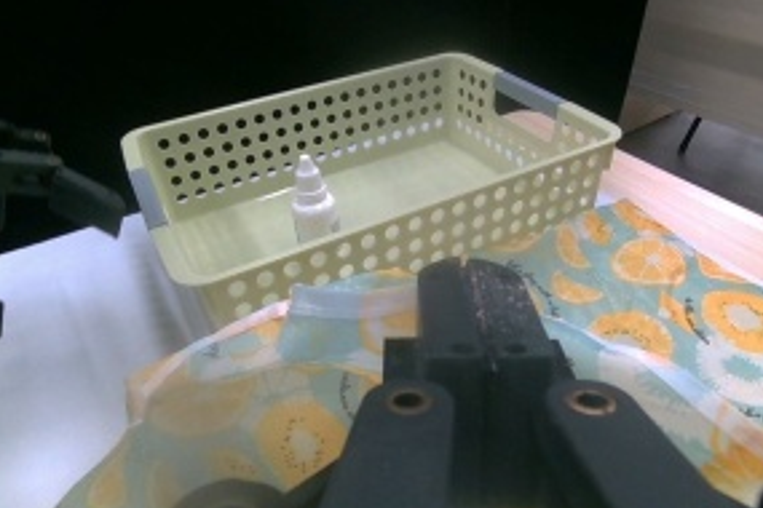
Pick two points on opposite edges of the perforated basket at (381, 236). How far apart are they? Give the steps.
True span ~ 29.7 cm
Opposite edges: (151, 235), (588, 109)
Span in pixels = sqrt((588 - 151)**2 + (235 - 109)**2) = 455 px
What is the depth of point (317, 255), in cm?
30.9
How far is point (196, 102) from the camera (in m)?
0.860
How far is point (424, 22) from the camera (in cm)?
107.7
